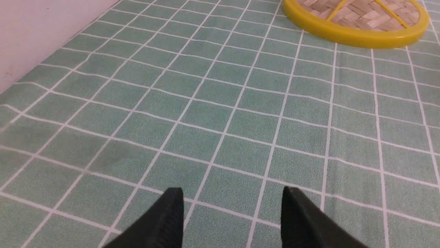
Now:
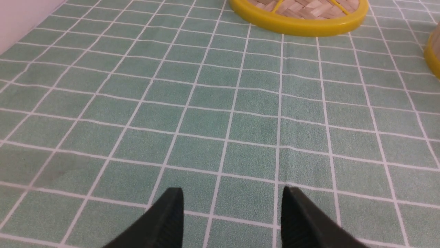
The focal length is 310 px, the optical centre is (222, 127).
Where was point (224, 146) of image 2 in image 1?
[271, 151]
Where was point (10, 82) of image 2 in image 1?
[73, 70]
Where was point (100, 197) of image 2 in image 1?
[150, 187]
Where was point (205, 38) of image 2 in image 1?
[257, 42]
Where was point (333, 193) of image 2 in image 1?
[382, 212]
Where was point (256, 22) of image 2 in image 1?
[309, 29]
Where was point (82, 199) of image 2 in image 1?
[133, 187]
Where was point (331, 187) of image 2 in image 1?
[381, 205]
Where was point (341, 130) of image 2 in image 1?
[394, 147]
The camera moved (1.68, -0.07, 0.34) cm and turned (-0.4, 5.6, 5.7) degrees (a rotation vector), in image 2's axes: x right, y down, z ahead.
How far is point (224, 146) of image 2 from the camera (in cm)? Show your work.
Match in image 1: (271, 151)
Lens distortion: small
Without the rotation = (271, 151) rotated by (0.4, -5.6, -5.7) degrees = (242, 145)
Shift in x = 242 − 224 = 18 px
Pixels from centre = 242 − 222 = 20 px
Depth = (focal length × move right − pixels from centre × move ahead) / shift = (310 × 1.68 − 20 × 0.34) / 18 = (520.8 − 6.8) / 18 = 514 / 18 = 28.6 cm
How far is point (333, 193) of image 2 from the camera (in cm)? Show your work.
Match in image 1: (382, 212)
Lens distortion: small
Without the rotation = (382, 212) rotated by (0.4, -5.6, -5.7) degrees = (352, 192)
Shift in x = 352 − 333 = 19 px
Pixels from centre = 352 − 222 = 130 px
Depth = (focal length × move right − pixels from centre × move ahead) / shift = (310 × 1.68 − 130 × 0.34) / 19 = (520.8 − 44.2) / 19 = 476.6 / 19 = 25.1 cm
